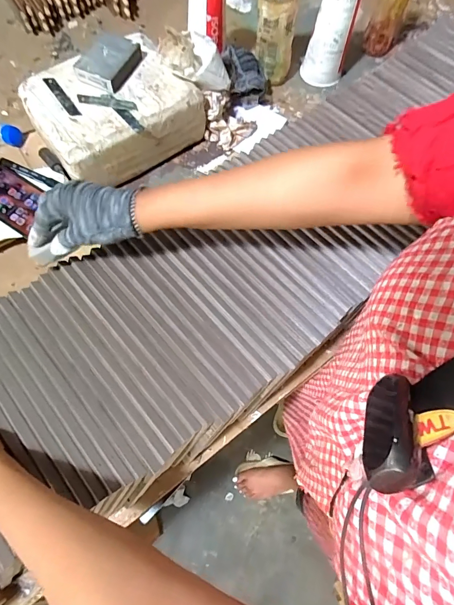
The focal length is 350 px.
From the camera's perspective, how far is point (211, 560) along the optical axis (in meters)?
1.162

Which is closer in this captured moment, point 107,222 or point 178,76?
point 107,222

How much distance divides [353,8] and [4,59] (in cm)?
70.9

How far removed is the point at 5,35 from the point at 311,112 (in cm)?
70.7

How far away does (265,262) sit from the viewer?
19.01 inches

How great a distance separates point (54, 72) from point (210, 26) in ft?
0.970

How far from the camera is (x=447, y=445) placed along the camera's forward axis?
0.156 metres

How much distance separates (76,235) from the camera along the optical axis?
40.5 cm

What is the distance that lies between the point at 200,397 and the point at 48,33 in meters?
0.867

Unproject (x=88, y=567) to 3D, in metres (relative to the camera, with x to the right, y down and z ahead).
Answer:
(-0.099, 0.189, 0.240)

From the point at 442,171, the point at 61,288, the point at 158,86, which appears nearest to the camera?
the point at 442,171

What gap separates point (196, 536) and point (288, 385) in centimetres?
100.4

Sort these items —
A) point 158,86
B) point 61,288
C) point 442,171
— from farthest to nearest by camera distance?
point 158,86 > point 61,288 > point 442,171

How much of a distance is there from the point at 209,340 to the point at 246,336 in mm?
46

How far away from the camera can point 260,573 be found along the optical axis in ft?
3.835

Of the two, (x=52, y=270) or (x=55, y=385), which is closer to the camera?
(x=55, y=385)

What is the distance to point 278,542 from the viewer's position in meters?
1.212

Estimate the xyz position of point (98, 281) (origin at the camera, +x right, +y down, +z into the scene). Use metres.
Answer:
(-0.174, -0.027, 0.476)

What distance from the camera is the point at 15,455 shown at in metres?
0.378

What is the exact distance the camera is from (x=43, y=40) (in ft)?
2.596

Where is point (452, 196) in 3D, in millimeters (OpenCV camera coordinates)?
(157, -73, 248)

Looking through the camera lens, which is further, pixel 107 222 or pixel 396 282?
pixel 107 222

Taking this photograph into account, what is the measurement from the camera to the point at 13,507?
28.8cm
